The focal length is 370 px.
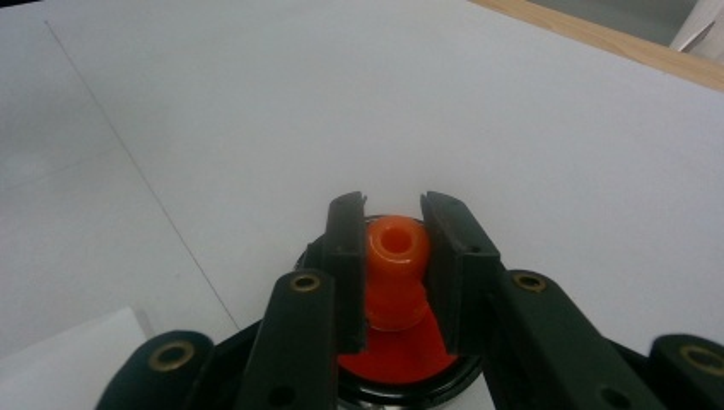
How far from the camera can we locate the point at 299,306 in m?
0.062

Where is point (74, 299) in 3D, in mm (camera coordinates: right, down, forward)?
(-104, 34, 133)

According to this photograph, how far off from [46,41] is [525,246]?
0.344 metres

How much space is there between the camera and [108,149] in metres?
0.189

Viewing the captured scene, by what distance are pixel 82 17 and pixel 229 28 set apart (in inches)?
4.79

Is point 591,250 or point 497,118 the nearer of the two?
point 591,250

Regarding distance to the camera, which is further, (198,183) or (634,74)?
(634,74)

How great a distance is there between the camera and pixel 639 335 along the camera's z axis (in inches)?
4.92

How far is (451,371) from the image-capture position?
0.104 meters

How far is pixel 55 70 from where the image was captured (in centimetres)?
24.0

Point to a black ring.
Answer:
(402, 363)

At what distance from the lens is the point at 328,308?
0.062m

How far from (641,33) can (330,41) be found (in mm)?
1451

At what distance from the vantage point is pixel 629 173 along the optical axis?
17.9 cm

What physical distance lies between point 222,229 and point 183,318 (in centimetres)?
3.9

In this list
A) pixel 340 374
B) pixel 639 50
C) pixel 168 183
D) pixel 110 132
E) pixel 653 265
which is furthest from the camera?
pixel 639 50

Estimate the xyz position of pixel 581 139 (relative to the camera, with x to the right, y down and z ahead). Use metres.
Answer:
(0.117, -0.035, 0.196)

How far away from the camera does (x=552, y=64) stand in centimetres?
25.0
